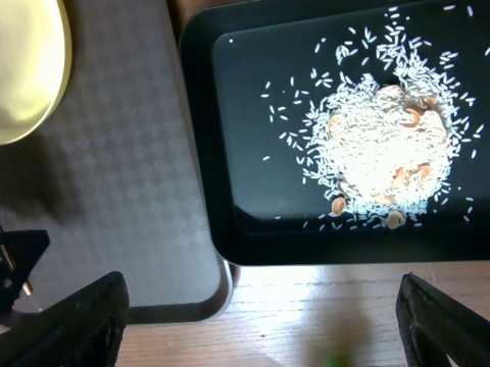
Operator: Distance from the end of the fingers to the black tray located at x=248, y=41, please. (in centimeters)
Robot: 21.0
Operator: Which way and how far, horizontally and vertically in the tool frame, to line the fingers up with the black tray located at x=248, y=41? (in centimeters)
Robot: 0.9 left; 6.4 up
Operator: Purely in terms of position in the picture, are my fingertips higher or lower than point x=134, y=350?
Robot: higher
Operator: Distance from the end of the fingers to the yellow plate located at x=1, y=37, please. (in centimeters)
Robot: 33.3
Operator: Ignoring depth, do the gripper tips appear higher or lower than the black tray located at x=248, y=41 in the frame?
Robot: lower
